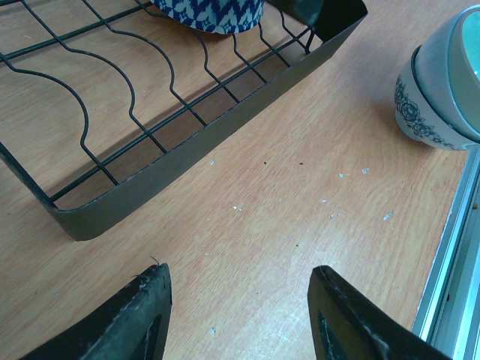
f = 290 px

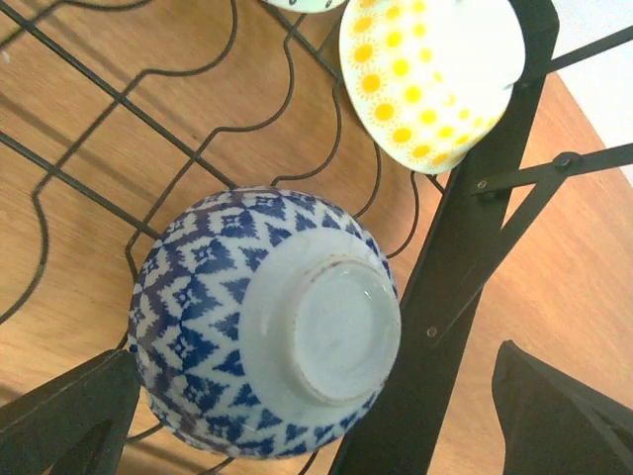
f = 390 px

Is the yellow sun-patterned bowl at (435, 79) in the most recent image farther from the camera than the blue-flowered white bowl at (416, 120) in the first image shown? no
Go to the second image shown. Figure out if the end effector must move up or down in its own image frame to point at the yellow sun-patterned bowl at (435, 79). up
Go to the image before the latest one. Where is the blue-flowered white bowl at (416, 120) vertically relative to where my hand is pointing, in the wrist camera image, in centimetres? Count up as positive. 0.2
